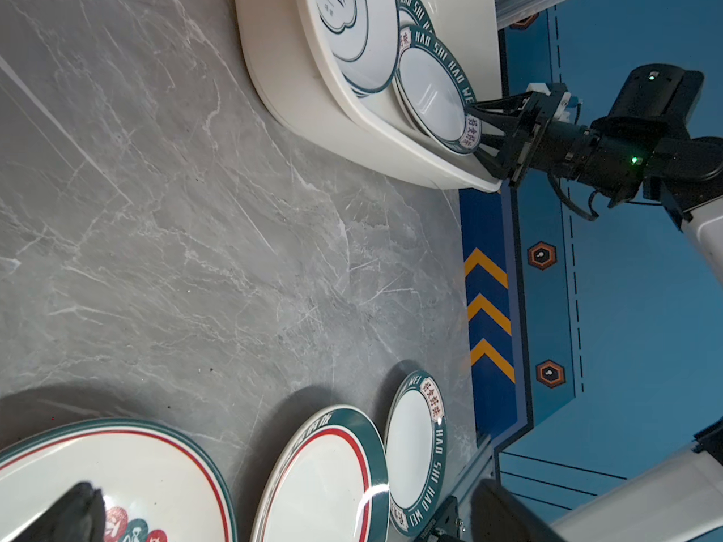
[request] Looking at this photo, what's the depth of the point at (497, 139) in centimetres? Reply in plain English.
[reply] In this image, the depth of the point at (497, 139) is roughly 58 centimetres.
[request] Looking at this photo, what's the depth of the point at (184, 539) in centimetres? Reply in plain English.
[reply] In this image, the depth of the point at (184, 539) is roughly 22 centimetres.
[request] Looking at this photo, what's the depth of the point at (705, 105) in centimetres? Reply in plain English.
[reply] In this image, the depth of the point at (705, 105) is roughly 65 centimetres.
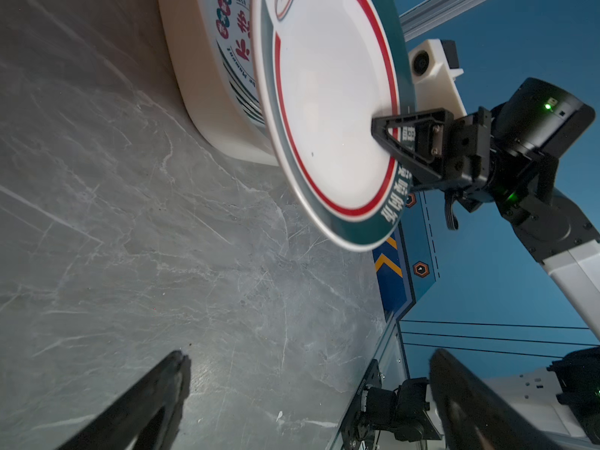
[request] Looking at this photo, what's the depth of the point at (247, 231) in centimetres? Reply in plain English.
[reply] In this image, the depth of the point at (247, 231) is roughly 34 centimetres.
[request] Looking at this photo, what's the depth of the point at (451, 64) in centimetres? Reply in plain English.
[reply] In this image, the depth of the point at (451, 64) is roughly 25 centimetres.
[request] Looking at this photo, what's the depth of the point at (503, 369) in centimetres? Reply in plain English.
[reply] In this image, the depth of the point at (503, 369) is roughly 66 centimetres.
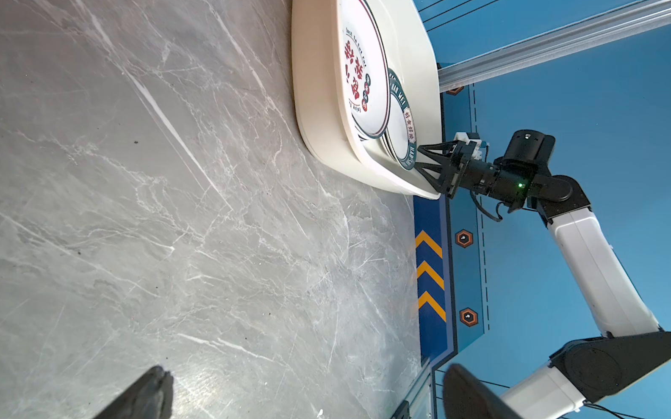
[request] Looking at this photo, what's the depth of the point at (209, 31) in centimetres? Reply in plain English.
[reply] In this image, the depth of the point at (209, 31) is roughly 27 centimetres.
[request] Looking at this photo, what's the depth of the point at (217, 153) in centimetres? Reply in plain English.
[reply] In this image, the depth of the point at (217, 153) is roughly 27 centimetres.
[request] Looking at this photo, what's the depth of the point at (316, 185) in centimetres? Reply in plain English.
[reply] In this image, the depth of the point at (316, 185) is roughly 41 centimetres.
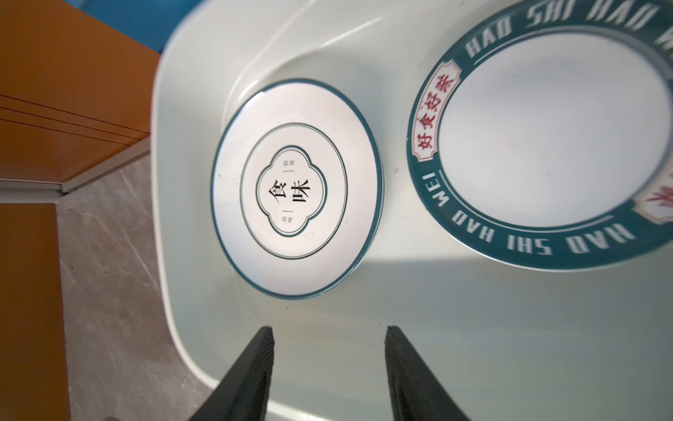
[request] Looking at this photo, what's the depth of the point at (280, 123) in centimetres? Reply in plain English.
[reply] In this image, the depth of the point at (280, 123) is roughly 25 centimetres.
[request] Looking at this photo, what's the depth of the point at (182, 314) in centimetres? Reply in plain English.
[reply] In this image, the depth of the point at (182, 314) is roughly 24 centimetres.
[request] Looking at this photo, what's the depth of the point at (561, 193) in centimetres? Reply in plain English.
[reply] In this image, the depth of the point at (561, 193) is roughly 17 centimetres.
